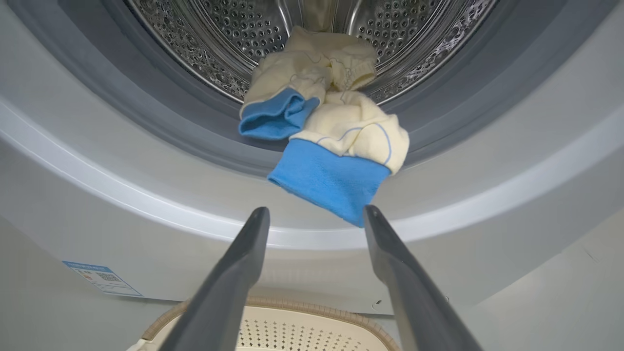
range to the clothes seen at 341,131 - 17.8 centimeters
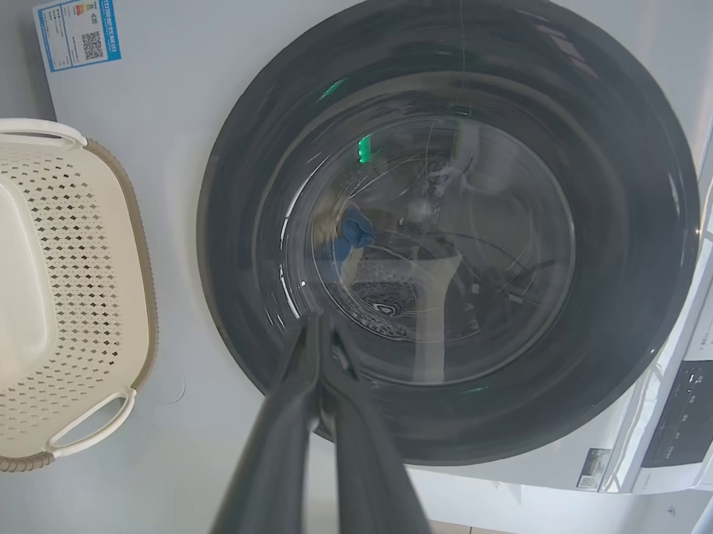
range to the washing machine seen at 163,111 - 31.6 centimeters
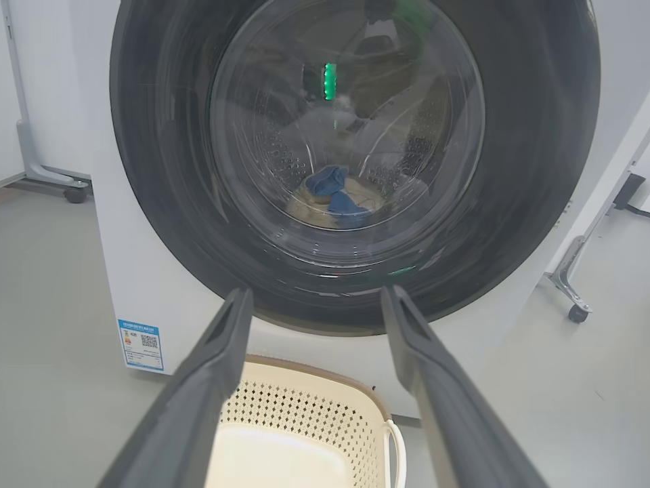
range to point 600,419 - 65.2 centimeters
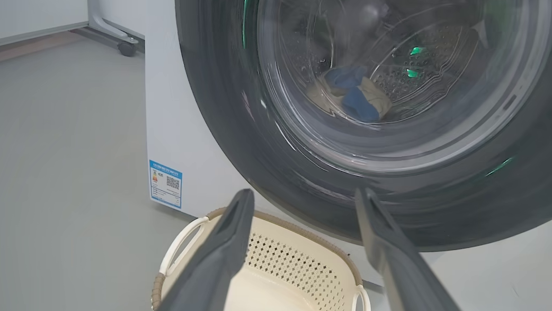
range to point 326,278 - 45.3 centimeters
